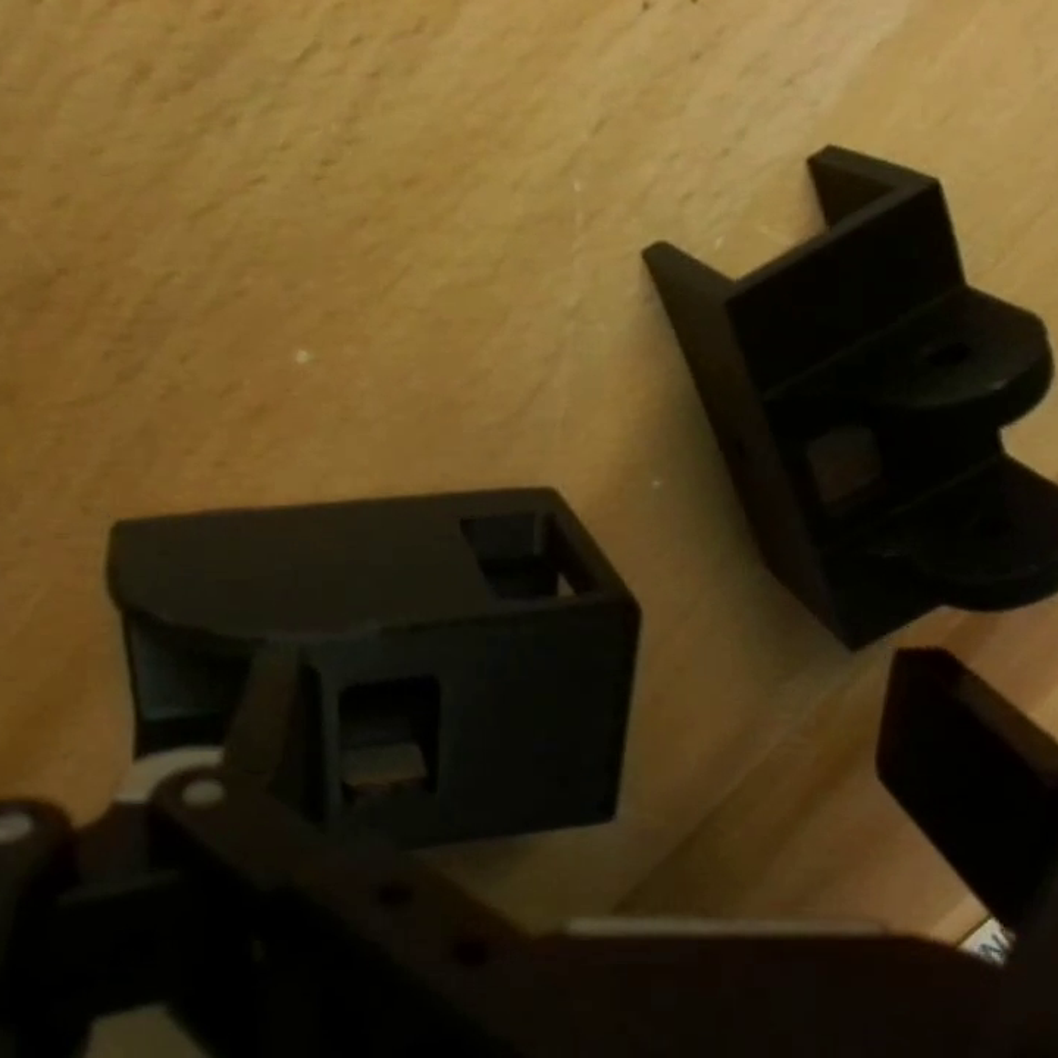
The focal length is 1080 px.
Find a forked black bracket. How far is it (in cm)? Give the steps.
Location: (876, 397)
Opposite edges: (820, 233), (970, 610)
Span in pixels = √((970 − 820)² + (610 − 233)²) = 406 px
Real span ≈ 6.2 cm
Depth = focal length × real span ÷ span in pixels = 1080 × 6.2 ÷ 406 = 16.5 cm
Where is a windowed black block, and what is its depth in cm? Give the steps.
Location: (420, 632)
Opposite edges: (133, 694), (637, 654)
Span in pixels = √((637 − 133)² + (694 − 654)²) = 506 px
Real span ≈ 8.2 cm
Depth = focal length × real span ÷ span in pixels = 1080 × 8.2 ÷ 506 = 17.5 cm
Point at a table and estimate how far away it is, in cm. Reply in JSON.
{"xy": [259, 325], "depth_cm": 17.5}
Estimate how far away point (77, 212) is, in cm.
16.2
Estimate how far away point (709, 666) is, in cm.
22.5
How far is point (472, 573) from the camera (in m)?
0.17
